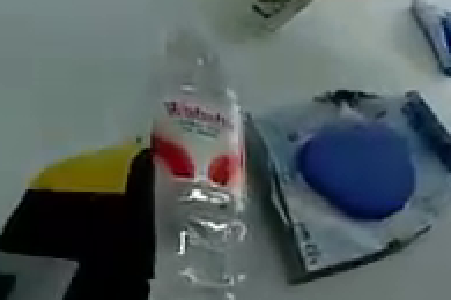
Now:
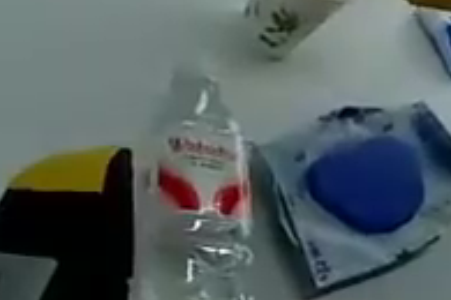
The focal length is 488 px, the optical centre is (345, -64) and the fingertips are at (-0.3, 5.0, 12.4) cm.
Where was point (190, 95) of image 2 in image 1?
[187, 60]
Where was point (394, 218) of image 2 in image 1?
[385, 205]
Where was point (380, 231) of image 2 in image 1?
[371, 218]
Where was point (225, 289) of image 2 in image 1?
[214, 265]
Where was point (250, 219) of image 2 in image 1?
[244, 193]
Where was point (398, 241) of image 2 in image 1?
[389, 229]
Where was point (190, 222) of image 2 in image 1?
[185, 192]
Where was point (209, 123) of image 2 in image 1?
[206, 90]
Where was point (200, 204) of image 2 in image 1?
[194, 172]
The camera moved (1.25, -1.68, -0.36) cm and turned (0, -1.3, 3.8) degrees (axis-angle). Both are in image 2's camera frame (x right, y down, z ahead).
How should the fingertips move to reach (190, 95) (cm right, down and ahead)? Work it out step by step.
In image 1: (187, 60)
Lens distortion: too large to triangulate
Estimated depth ≈ 26.6 cm
Right of the camera ≈ -9.1 cm
Down from the camera ≈ 9.4 cm
From the fingertips = (right, down, depth) − fingertips = (-9.1, 9.4, 26.6) − (-0.3, 5.0, 12.4) = (-8.8, 4.4, 14.2) cm
Is that point where the fingertips would close? no
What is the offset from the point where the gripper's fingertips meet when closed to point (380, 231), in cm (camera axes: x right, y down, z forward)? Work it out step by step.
In image 1: (371, 218)
Lens distortion: large, but it has little effect on this depth
Corrected for the turn = (371, 218) rotated by (0, 1.3, -3.8) degrees = (401, 216)
Parallax in x = 401 − 380 = 21 px
Pixels from centre = 401 − 345 = 56 px
Depth = (focal length × move right − pixels from centre × move ahead) / parallax = (488 × 1.25 − 56 × (-0.36)) / 21 = (610 − (-20.16)) / 21 = 630.16 / 21 = 30.0 cm
Right of the camera ≈ 2.5 cm
Down from the camera ≈ 21.0 cm
From the fingertips = (right, down, depth) − fingertips = (2.5, 21.0, 30.0) − (-0.3, 5.0, 12.4) = (2.8, 16.0, 17.6) cm
Is that point where the fingertips would close? no
